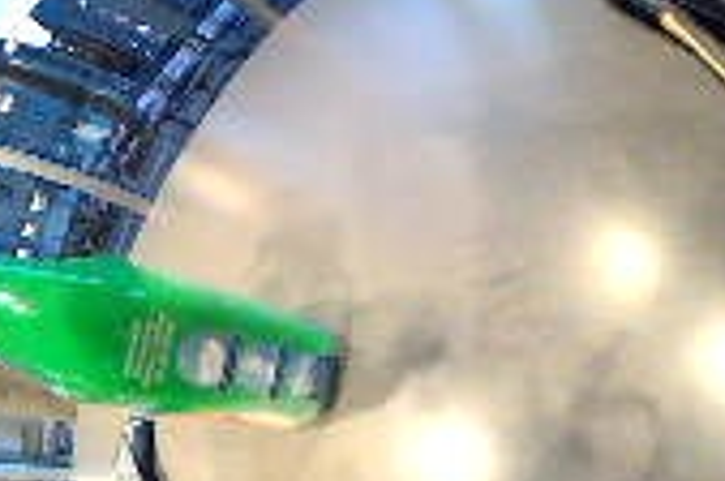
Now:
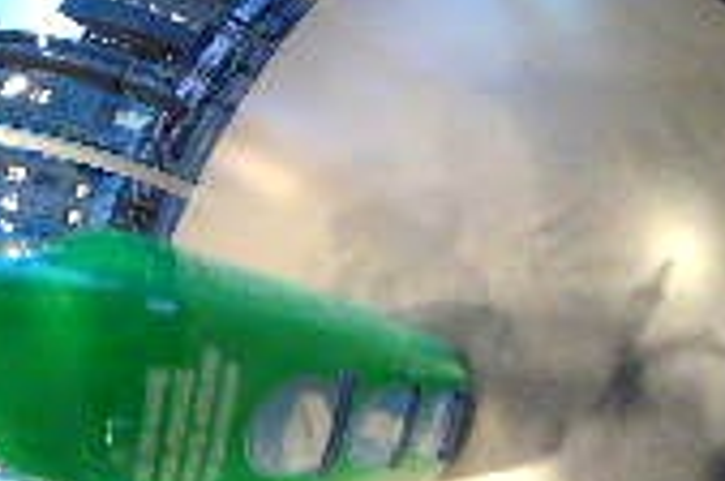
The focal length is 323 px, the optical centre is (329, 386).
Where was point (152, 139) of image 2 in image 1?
[109, 152]
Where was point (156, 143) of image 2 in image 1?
[113, 157]
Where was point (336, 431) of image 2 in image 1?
[230, 364]
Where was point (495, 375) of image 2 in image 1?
[358, 347]
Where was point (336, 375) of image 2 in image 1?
[228, 333]
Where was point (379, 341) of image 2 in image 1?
[258, 318]
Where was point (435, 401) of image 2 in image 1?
[300, 358]
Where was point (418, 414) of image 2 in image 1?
[287, 364]
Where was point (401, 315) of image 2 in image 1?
[301, 311]
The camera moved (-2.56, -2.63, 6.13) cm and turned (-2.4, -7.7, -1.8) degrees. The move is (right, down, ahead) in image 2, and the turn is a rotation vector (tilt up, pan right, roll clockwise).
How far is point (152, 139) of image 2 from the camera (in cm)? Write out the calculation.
Match in image 1: (109, 152)
Lens distortion: too large to triangulate
Depth ≈ 314.8 cm
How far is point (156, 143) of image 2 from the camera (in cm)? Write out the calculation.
Match in image 1: (113, 157)
Lens distortion: too large to triangulate
Depth ≈ 322.0 cm
